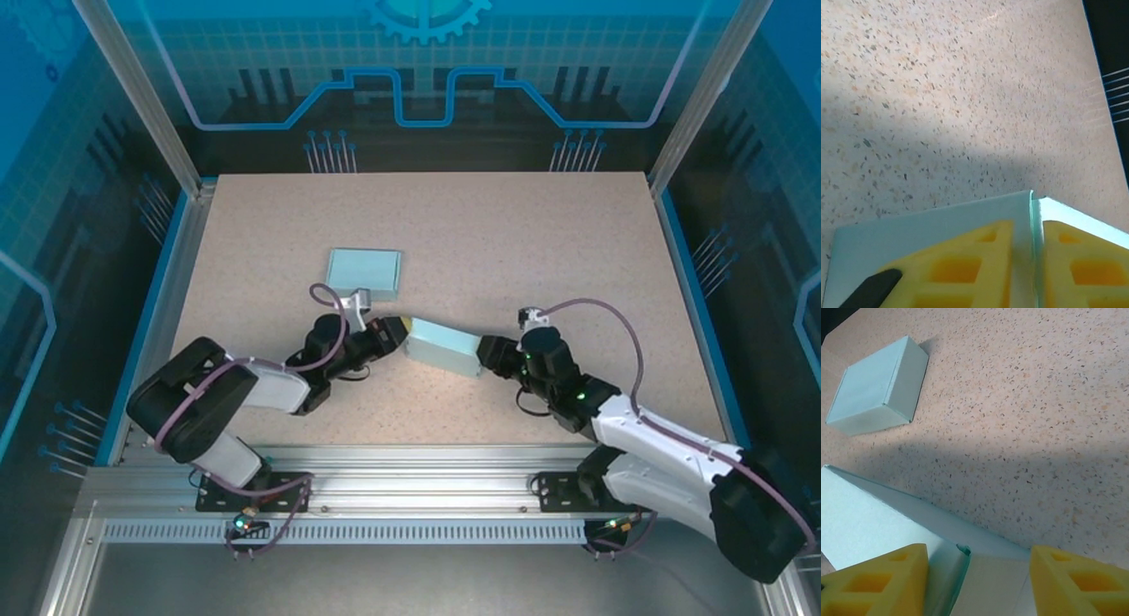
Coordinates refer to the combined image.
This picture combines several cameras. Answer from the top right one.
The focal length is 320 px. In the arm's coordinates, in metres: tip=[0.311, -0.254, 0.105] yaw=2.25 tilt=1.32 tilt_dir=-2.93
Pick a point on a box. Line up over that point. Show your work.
Box: at (1035, 212)
Spot straight below the gripper: (879, 256)
Error right in the picture ≈ 0.001 m
Error up in the picture ≈ 0.008 m
Picture right, in the arm's axes = (cos(yaw), sin(yaw)) = (cos(2.25), sin(2.25)) = (-0.628, 0.778)
Picture up, in the arm's axes = (-sin(yaw), cos(yaw)) = (-0.778, -0.628)
Move = error right * picture right + error up * picture up = 0.001 * (-0.628, 0.778) + 0.008 * (-0.778, -0.628) = (-0.007, -0.004) m
Goal = tip + move = (0.311, -0.254) + (-0.007, -0.004) = (0.304, -0.258) m
Length of the move = sqrt((-0.007)^2 + (-0.004)^2) = 0.008 m
Lined up to begin with (within 0.02 m)? 0.008 < 0.02, so yes
